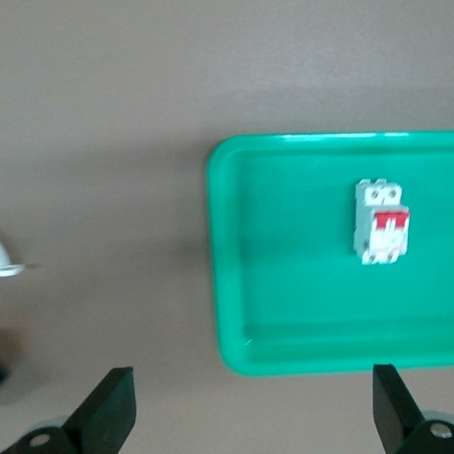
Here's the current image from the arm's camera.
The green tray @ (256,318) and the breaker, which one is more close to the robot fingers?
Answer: The breaker.
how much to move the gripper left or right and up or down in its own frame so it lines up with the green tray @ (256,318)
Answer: Left 1.4 cm, down 8.3 cm.
